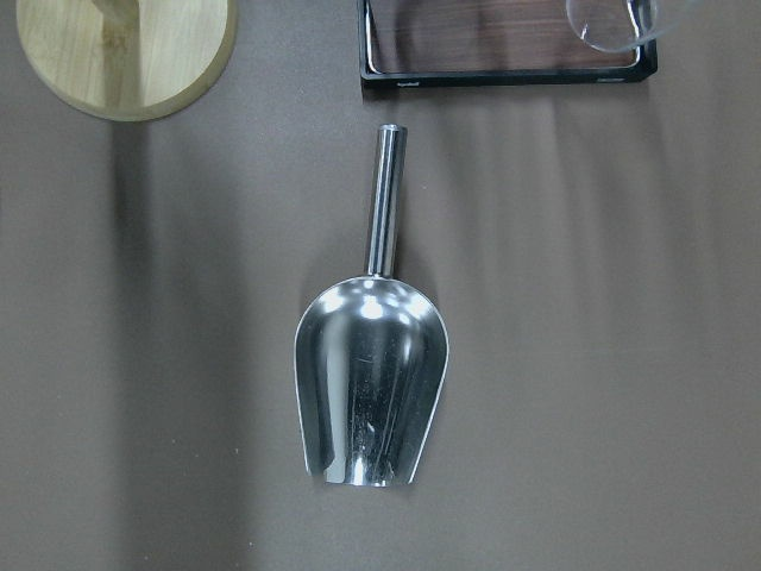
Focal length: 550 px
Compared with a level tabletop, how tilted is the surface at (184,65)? 0°.
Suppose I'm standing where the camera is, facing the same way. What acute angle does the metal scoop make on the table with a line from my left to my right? 89°.
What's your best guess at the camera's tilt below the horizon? 86°.
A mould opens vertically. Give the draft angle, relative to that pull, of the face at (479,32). 88°.
